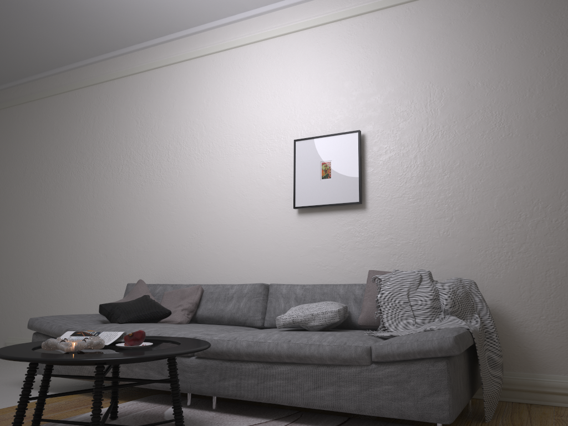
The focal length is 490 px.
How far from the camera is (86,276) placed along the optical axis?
502cm

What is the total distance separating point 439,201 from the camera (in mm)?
3502

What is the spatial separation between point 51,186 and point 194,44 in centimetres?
231

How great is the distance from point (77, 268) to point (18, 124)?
83.6 inches

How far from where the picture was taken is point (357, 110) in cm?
389

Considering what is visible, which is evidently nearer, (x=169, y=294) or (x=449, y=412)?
(x=449, y=412)

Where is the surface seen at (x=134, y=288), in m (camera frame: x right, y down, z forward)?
(-1.41, 0.62, 4.11)

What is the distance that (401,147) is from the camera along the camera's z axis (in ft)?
12.1

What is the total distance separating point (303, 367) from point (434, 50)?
2.51 metres

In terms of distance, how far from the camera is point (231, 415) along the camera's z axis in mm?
2736

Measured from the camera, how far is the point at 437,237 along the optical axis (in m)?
3.47

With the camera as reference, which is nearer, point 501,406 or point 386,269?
point 501,406

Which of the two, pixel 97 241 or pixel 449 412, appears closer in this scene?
pixel 449 412

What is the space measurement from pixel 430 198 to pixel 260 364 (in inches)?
67.1

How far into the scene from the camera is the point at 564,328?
120 inches

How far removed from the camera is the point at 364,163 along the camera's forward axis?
3.80 m

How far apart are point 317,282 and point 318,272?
0.08 metres

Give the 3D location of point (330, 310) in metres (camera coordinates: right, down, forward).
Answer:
(0.16, 0.58, 2.93)

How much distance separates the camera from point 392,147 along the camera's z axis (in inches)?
146

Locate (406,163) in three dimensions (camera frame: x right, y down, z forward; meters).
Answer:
(0.76, -0.37, 3.65)

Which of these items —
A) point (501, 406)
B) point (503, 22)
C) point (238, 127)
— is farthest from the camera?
point (238, 127)

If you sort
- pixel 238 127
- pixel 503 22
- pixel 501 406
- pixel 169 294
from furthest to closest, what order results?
pixel 238 127 > pixel 169 294 > pixel 503 22 > pixel 501 406

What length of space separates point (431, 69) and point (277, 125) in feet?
4.42
